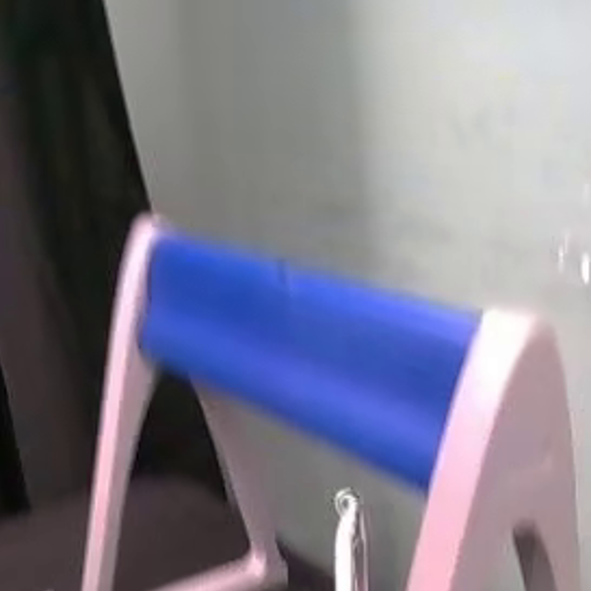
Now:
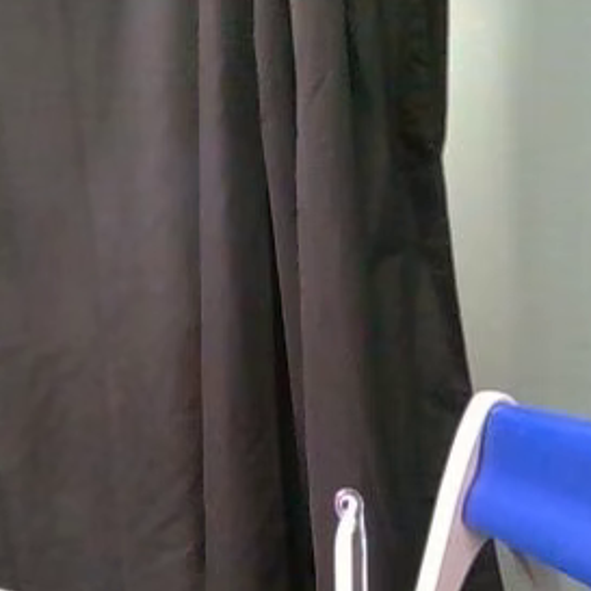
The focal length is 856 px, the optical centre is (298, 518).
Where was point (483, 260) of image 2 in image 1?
[150, 55]
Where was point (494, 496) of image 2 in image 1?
[162, 327]
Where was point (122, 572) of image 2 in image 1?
out of view
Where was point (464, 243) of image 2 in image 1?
[129, 34]
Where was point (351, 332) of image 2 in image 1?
[13, 142]
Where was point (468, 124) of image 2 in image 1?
out of view
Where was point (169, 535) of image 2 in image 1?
out of view
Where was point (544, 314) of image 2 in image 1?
[215, 118]
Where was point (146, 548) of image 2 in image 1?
out of view
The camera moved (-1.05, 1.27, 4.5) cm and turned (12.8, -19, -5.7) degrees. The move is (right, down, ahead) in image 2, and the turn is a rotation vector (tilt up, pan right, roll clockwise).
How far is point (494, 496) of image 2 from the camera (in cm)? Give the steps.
Match in image 1: (162, 327)
Lens distortion: small
With the camera's turn undone = (162, 327) rotated by (-12.8, 19, 5.7) degrees = (459, 524)
Shift in x = 459 - 494 = -35 px
Pixels from centre = 459 - 298 = 161 px
Depth = (focal length × move right - pixels from centre × move ahead) / shift = (856 × (-1.05) - 161 × 4.5) / (-35) = (-898.8 - 724.5) / (-35) = -1623.3 / (-35) = 46.4 cm
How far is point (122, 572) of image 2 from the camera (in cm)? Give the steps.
Match in image 1: out of view, so can't triangulate
Estimated depth ≈ 116.6 cm
